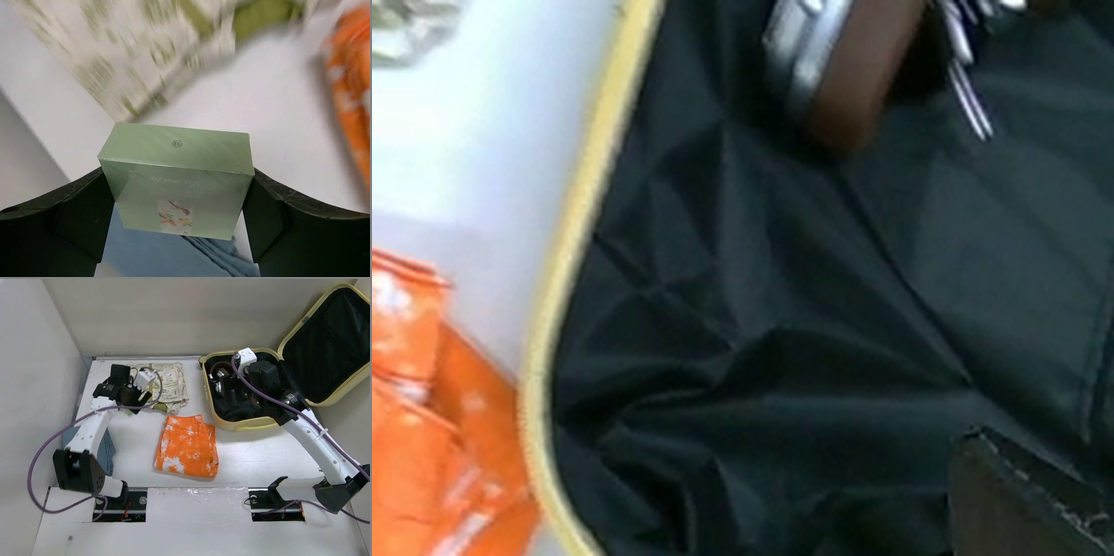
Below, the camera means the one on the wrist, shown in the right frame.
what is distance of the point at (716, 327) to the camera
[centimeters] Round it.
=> Around 41 centimeters
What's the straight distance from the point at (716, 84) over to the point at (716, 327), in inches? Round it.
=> Around 4 inches
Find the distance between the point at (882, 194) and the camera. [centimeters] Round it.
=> Around 44 centimeters
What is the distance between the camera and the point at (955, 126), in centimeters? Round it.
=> Around 44 centimeters
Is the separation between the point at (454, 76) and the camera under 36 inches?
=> Yes
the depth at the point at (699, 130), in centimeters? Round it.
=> Around 42 centimeters
